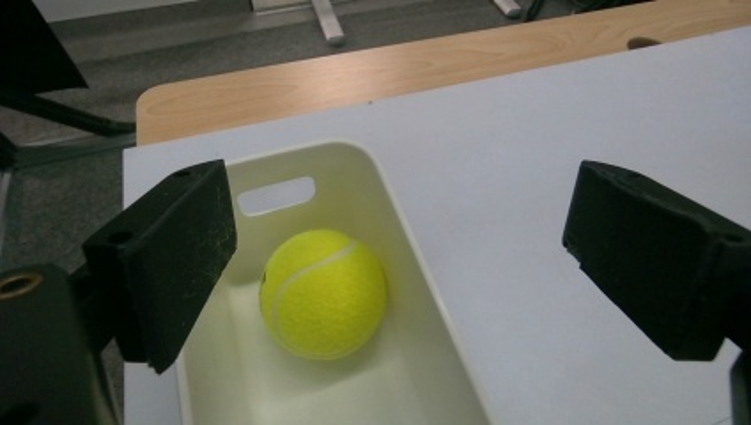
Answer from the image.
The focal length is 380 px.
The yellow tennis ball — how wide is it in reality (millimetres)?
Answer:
Looks like 67 mm.
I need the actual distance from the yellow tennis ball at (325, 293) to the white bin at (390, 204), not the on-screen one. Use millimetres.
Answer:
Estimated: 55 mm.
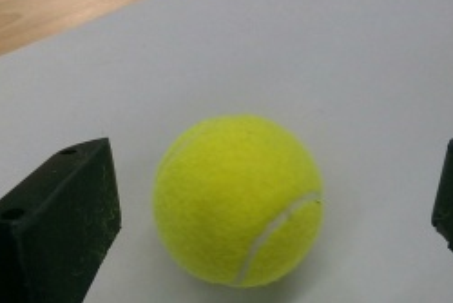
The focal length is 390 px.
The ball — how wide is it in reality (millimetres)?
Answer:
Looks like 60 mm.
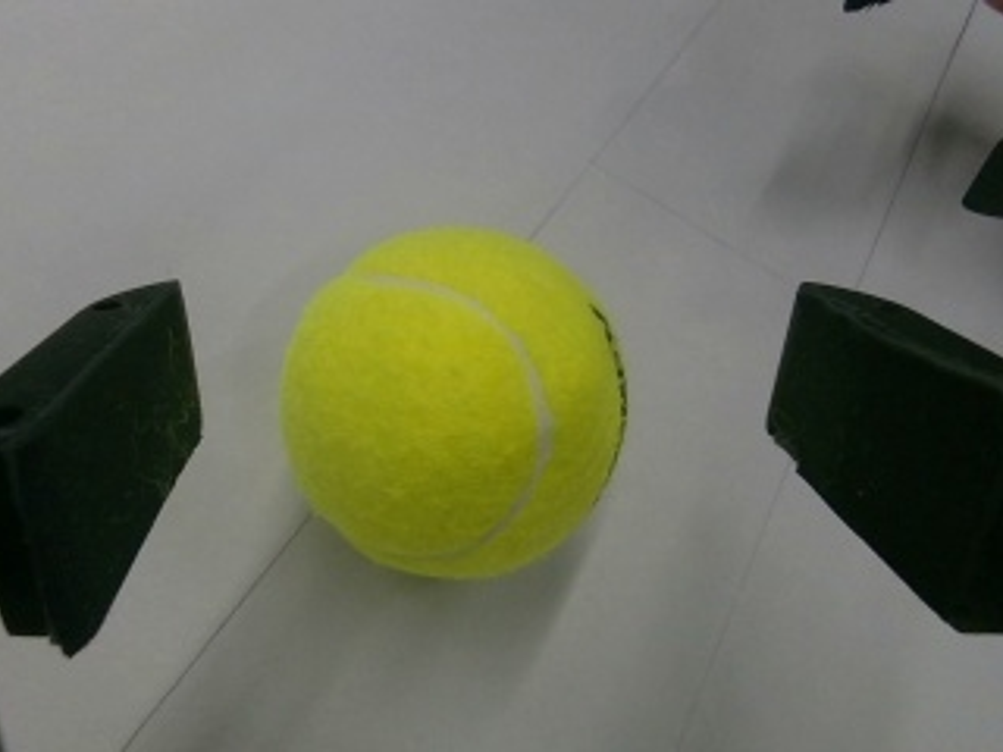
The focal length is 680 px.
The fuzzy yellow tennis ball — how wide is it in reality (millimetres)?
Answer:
Looks like 59 mm.
